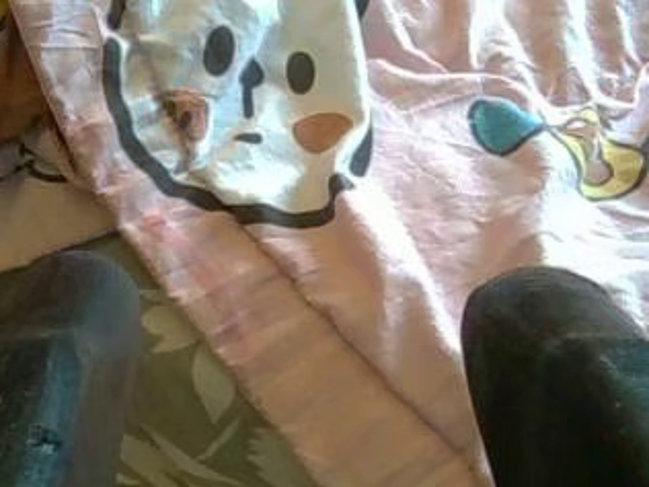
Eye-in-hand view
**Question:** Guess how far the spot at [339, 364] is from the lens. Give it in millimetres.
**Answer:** 381 mm

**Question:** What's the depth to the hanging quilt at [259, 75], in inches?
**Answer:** 17 in

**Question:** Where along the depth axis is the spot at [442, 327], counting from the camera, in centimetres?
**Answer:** 37 cm

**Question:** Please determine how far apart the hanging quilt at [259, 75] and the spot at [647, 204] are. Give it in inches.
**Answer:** 8 in

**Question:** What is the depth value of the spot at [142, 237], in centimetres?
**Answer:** 40 cm

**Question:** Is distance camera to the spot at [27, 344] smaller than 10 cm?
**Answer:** Yes

